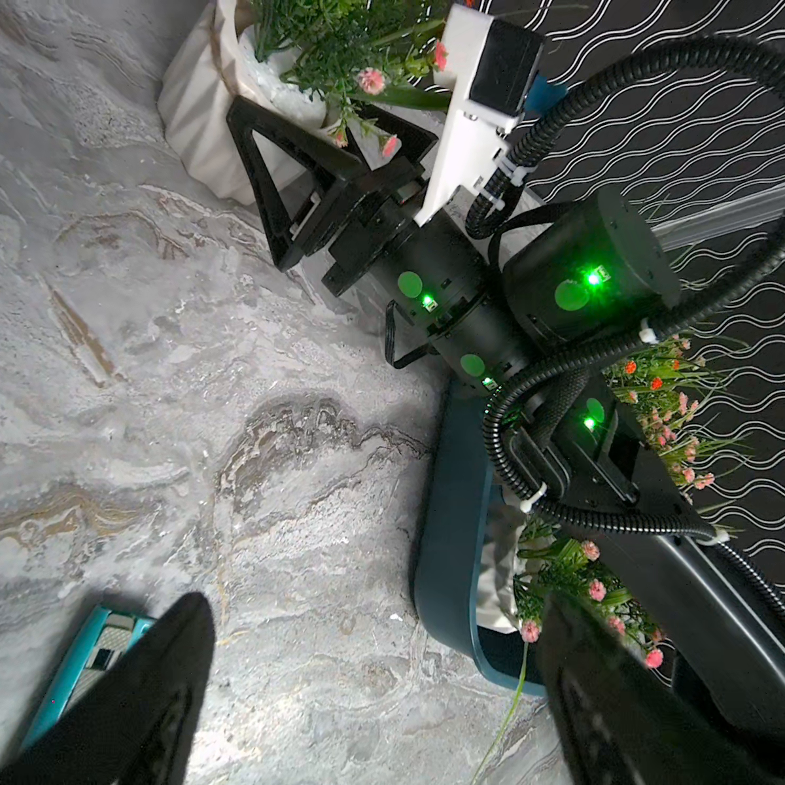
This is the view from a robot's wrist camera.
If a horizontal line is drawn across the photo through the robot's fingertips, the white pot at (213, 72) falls above it.
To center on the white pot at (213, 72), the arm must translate left.
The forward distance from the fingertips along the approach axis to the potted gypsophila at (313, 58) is 8 inches.
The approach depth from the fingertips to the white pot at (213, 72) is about 8 inches.
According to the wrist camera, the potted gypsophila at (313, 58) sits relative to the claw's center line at 5 inches up.
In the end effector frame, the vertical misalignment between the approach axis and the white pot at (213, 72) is 4 inches up.
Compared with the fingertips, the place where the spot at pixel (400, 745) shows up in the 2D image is lower.
